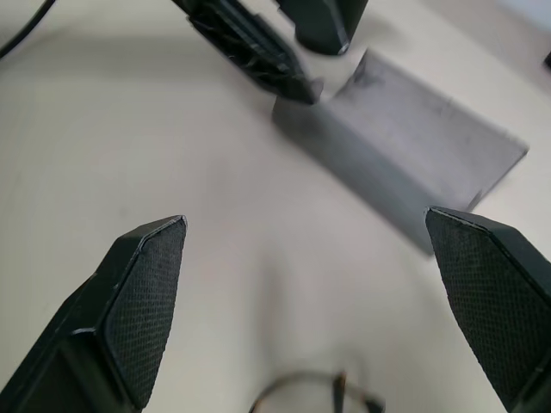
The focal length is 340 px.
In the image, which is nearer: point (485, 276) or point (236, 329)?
point (485, 276)

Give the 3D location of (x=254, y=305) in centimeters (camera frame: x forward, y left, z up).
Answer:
(16.9, 0.8, -4.9)

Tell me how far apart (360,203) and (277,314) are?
10.0 centimetres

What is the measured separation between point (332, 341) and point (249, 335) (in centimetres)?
4.1

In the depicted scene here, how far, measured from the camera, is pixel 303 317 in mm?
170

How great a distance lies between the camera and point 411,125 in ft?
0.907

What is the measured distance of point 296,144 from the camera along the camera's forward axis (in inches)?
9.80

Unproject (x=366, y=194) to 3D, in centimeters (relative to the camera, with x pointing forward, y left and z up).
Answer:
(22.8, -6.4, 0.8)

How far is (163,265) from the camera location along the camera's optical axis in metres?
0.082

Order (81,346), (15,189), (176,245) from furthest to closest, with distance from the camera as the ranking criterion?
(15,189), (176,245), (81,346)

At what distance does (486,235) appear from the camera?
7.3 centimetres

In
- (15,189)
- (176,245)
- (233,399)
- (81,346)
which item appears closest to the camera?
(81,346)

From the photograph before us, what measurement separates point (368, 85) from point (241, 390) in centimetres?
24.9

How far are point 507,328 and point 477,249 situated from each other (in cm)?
1.7

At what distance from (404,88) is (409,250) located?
0.142m

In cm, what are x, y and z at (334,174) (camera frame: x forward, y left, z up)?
(23.8, -4.5, 2.2)

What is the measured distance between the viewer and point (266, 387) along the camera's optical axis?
5.81 inches

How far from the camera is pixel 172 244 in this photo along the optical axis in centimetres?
9.0

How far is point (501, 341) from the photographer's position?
67 mm

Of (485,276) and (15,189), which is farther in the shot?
(15,189)

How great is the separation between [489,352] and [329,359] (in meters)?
0.100

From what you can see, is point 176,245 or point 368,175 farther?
point 368,175

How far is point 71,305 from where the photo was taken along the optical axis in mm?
60
